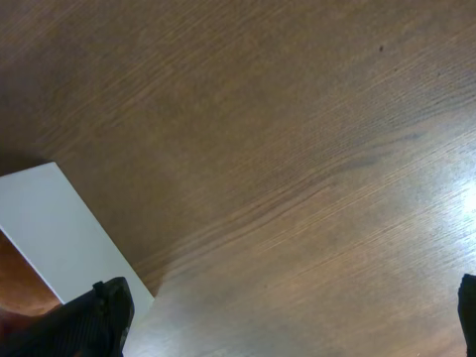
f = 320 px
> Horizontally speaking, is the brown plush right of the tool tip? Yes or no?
No.
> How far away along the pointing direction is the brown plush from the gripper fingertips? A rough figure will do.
Approx. 16 cm.
